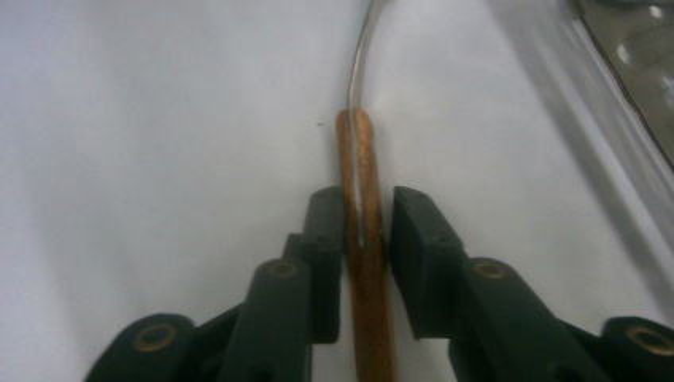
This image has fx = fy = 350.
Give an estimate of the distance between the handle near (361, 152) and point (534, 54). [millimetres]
I get 74 millimetres.
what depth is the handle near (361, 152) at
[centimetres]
About 9.9 centimetres from the camera.
